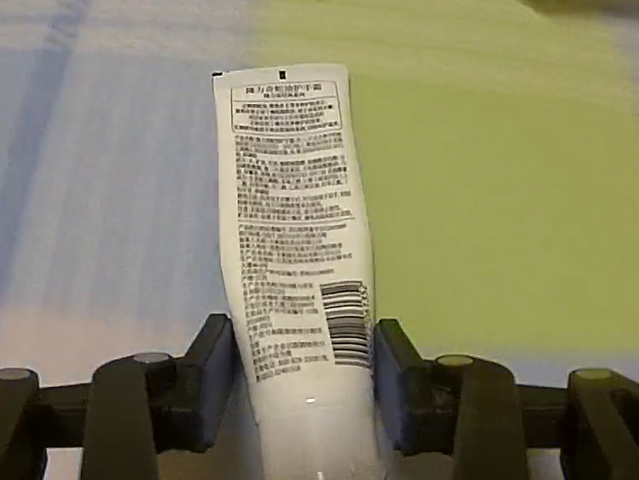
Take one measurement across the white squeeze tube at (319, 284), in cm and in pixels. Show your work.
Physical size ≈ 3.8 cm
Opposite edges: (226, 290), (371, 282)
Apparent size = √((371 − 226)² + (290 − 282)²) = 145 px
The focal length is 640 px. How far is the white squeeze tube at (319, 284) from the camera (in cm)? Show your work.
Depth = focal length × physical size ÷ apparent size = 640 × 3.8 ÷ 145 = 16.8 cm
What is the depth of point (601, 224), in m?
0.201
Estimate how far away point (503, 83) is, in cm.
22.6
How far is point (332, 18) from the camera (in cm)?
23.3
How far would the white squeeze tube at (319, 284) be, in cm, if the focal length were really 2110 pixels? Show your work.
Depth = focal length × physical size ÷ apparent size = 2110 × 3.8 ÷ 145 = 55.3 cm
